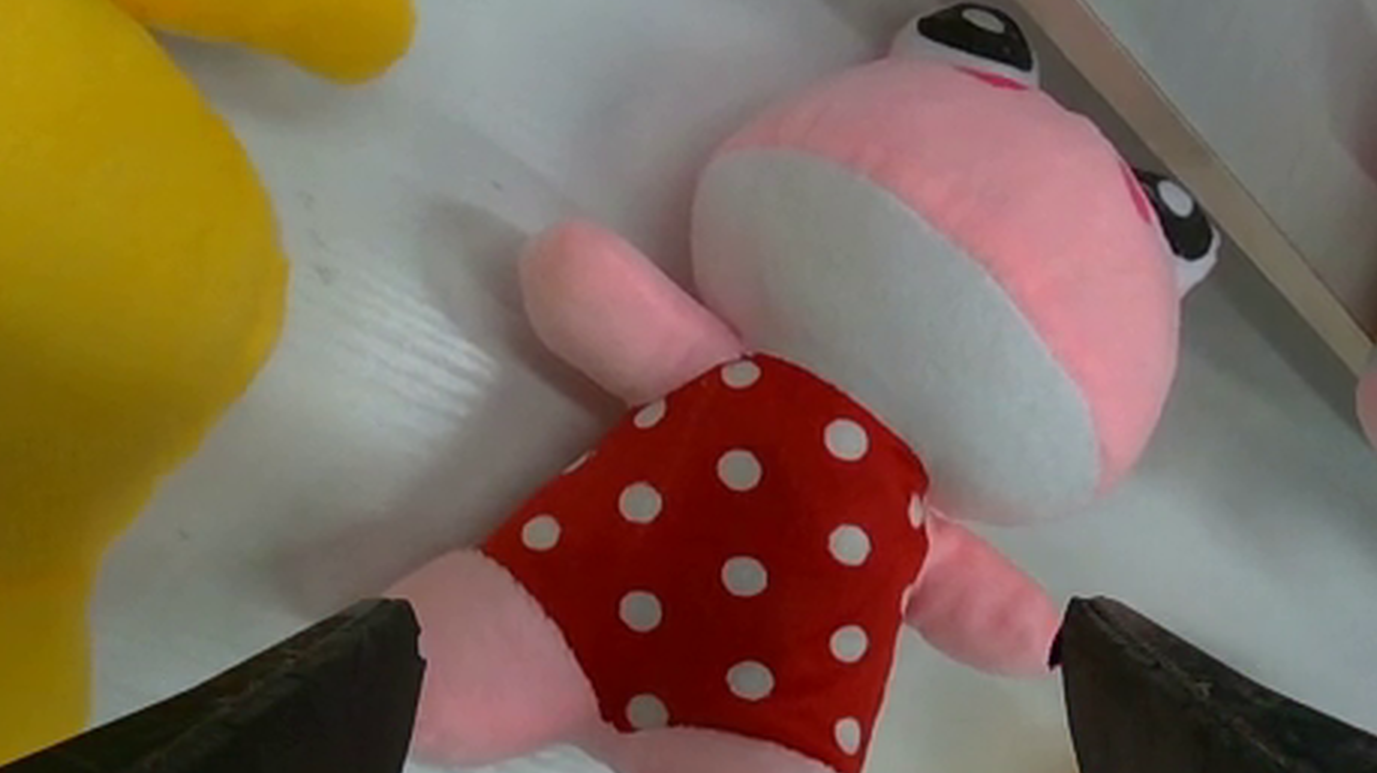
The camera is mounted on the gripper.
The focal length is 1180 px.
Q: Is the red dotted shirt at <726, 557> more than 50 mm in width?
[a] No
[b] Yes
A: b
